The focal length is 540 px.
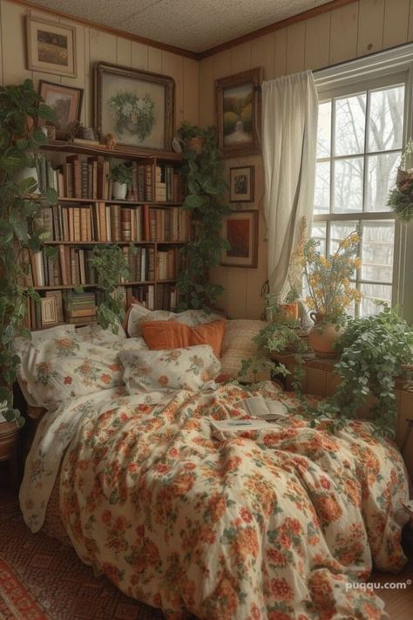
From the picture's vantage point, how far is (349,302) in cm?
302

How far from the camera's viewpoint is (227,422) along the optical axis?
8.69 feet

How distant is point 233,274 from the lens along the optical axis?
13.2 ft

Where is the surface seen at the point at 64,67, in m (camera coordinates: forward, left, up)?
(3.43, 0.90, 1.53)

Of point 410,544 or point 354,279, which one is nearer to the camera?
point 410,544

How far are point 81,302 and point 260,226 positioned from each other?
132 cm

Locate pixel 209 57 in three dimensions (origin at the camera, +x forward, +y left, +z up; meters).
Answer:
(4.02, -0.02, 1.86)

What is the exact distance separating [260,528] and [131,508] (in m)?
0.56

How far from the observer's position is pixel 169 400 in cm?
291

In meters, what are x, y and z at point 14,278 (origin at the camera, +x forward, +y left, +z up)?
(2.99, 1.06, 0.17)

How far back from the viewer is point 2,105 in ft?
10.2

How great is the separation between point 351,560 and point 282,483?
46 centimetres

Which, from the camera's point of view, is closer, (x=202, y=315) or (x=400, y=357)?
(x=400, y=357)

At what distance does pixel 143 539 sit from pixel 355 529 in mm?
850

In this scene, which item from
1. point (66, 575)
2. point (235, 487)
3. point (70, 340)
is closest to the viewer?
point (235, 487)

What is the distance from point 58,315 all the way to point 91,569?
1.58 m

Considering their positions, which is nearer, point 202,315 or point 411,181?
point 411,181

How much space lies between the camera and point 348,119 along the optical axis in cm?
324

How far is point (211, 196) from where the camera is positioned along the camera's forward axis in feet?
12.9

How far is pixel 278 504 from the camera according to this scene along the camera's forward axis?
201cm

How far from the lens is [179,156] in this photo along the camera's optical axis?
152 inches

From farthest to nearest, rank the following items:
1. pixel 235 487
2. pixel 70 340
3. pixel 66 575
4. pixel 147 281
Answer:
1. pixel 147 281
2. pixel 70 340
3. pixel 66 575
4. pixel 235 487

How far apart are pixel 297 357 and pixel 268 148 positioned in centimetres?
139
